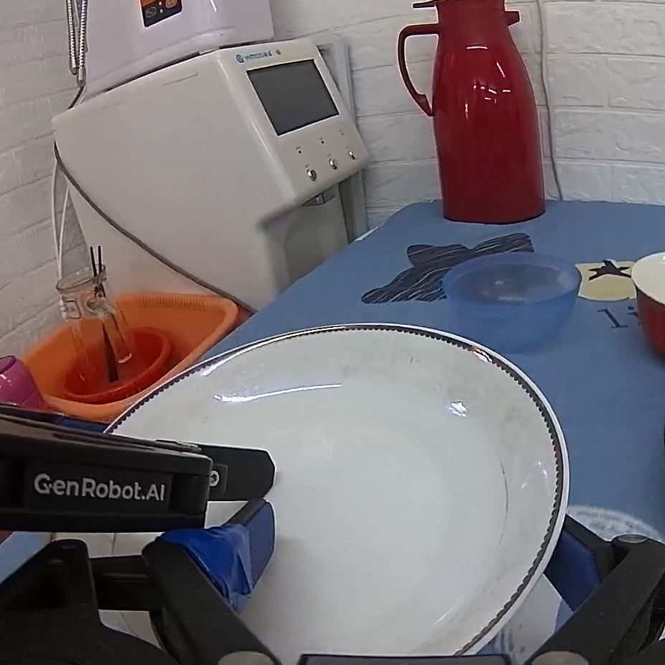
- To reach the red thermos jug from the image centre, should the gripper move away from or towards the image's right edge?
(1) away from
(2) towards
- 2
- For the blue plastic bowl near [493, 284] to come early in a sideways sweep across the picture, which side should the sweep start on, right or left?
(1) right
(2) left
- 1
